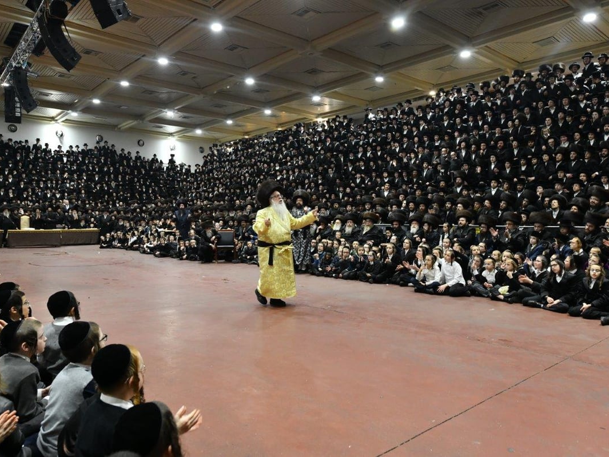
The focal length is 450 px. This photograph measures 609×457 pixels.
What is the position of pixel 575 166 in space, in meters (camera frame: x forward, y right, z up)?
(9.74, 5.83, 1.33)

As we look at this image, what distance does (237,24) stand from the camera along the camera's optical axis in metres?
13.0

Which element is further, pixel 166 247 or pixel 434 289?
pixel 166 247

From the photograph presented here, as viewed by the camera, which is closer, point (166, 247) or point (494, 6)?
point (494, 6)

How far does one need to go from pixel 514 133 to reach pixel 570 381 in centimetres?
912

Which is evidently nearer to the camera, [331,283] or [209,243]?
[331,283]

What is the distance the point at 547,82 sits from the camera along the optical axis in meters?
12.0

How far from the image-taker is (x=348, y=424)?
277 centimetres

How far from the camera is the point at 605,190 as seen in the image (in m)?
8.29

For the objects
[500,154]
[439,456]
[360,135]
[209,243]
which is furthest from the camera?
[360,135]

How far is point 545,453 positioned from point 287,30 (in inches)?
541

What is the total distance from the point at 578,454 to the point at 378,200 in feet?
32.0

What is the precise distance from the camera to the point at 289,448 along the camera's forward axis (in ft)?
8.13

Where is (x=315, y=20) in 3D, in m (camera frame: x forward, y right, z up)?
(13.28, 0.32, 6.13)

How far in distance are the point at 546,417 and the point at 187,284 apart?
6.90 metres

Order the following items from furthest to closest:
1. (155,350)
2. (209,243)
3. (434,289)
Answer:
(209,243)
(434,289)
(155,350)

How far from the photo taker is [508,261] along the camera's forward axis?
744cm

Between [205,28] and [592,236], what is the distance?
37.6 feet

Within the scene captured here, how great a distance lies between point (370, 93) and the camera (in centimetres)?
2084

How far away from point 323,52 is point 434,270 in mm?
10057

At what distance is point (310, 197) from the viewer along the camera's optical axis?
47.8 ft

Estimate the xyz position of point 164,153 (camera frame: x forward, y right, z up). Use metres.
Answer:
(30.42, -9.47, 5.12)

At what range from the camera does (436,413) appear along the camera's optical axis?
115 inches
